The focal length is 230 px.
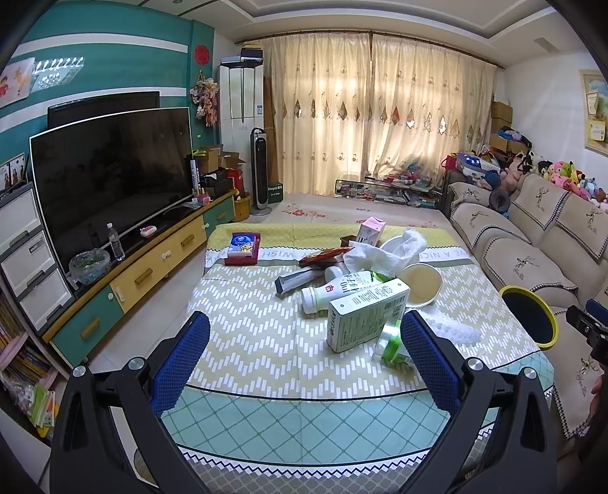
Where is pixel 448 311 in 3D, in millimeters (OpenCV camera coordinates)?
(262, 108, 348)

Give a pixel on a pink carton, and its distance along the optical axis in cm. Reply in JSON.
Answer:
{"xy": [370, 231], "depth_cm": 43.8}

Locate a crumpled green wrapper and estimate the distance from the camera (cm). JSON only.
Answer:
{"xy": [389, 344], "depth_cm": 26.4}

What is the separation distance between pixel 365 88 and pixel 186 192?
2347 mm

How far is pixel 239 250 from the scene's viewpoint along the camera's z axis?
470mm

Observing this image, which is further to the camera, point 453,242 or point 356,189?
point 356,189

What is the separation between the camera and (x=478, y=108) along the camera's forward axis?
1870 mm

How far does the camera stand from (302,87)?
2.38 metres

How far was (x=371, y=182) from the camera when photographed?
2657mm

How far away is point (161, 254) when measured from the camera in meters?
1.40

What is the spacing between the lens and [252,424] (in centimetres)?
20.4

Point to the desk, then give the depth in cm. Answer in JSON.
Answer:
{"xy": [265, 410], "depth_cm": 22.2}

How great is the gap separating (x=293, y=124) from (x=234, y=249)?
2.68 meters

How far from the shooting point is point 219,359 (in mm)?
279

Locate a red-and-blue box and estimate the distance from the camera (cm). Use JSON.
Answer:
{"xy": [243, 249], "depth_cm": 47.3}

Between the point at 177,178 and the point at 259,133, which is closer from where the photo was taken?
the point at 177,178

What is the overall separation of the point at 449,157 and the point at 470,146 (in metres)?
0.41

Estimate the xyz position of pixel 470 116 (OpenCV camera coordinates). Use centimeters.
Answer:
(209.3, -167.4, 197.3)

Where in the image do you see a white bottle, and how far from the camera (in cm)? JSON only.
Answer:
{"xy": [338, 290], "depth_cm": 34.4}

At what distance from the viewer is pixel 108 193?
43.93 inches

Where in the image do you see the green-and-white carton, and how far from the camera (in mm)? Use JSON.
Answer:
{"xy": [366, 315], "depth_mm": 283}

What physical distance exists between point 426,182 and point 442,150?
0.52 m
